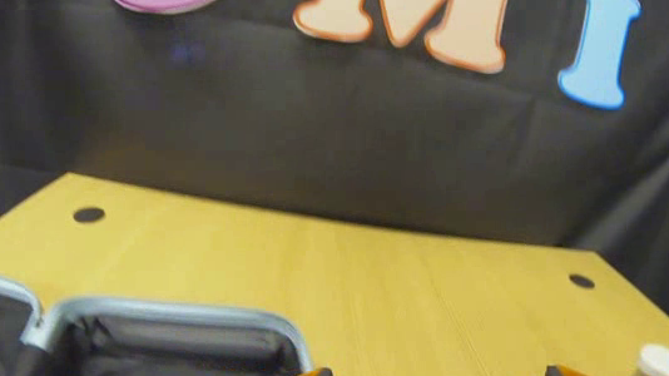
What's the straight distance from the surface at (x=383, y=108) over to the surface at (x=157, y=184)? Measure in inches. 16.3 in
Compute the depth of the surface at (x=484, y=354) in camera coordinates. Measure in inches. 15.7 in
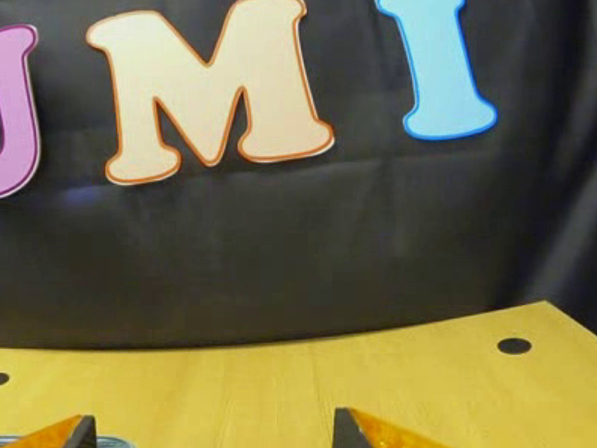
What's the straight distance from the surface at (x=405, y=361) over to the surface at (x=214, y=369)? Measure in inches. 12.2 in
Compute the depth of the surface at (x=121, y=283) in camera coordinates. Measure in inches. 30.3 in
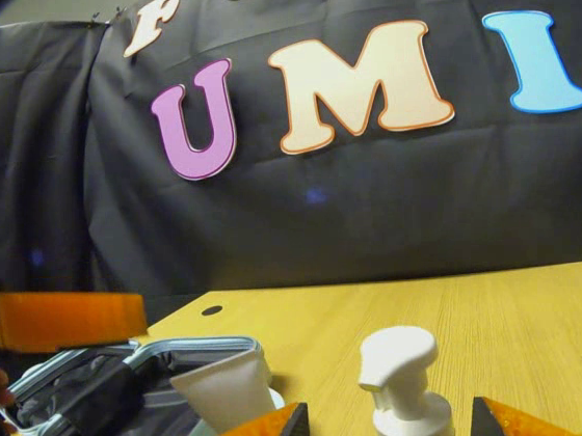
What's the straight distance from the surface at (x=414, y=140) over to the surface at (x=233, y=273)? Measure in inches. 22.9 in
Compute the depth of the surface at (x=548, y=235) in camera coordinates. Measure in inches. 20.8 in
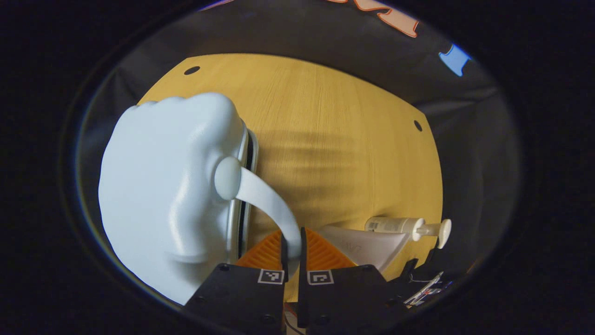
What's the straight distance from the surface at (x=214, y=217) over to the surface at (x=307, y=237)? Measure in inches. 3.0 in
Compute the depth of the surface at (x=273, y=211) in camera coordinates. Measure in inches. 4.0 in
